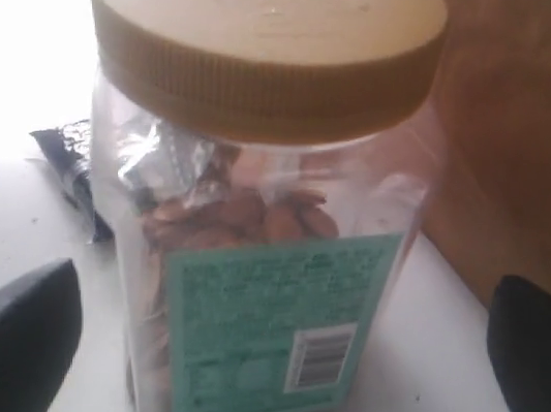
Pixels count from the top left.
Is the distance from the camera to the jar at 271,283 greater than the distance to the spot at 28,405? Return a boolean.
True
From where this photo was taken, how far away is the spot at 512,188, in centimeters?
19.9 centimeters.
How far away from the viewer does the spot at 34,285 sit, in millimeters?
102 millimeters.
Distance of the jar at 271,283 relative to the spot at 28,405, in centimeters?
5.9 centimeters.
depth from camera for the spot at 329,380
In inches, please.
7.1 inches.
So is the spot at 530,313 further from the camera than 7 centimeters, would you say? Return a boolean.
True
